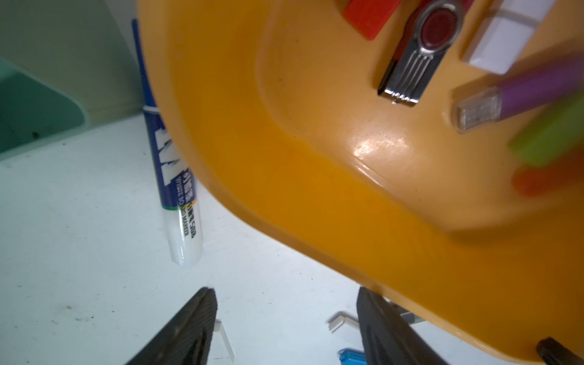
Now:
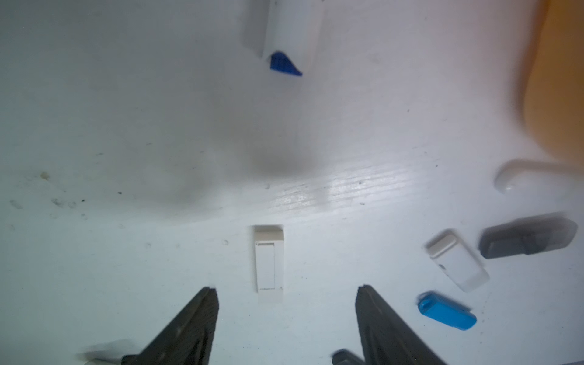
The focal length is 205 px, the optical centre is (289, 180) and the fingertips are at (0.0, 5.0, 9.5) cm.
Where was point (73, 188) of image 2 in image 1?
[86, 311]
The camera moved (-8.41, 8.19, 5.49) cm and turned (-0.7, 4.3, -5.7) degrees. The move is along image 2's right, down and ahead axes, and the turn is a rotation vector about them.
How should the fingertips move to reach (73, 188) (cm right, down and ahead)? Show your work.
Match in image 1: (86, 311)
Lens distortion: small, but non-square pixels can throw off triangulation
Depth ~ 10.8 cm
Right of the camera = (x - centre x) * depth / focal length = (73 - 289) * 10.8 / 205 = -11.4 cm
Down from the camera = (y - centre y) * depth / focal length = (188 - 180) * 10.8 / 205 = 0.4 cm
Offset = (right, down, depth) - fingertips = (-11.4, 0.4, 10.8) - (0.0, 5.0, 9.5) = (-11.4, -4.6, 1.3) cm
Is that point where the fingertips would close? no
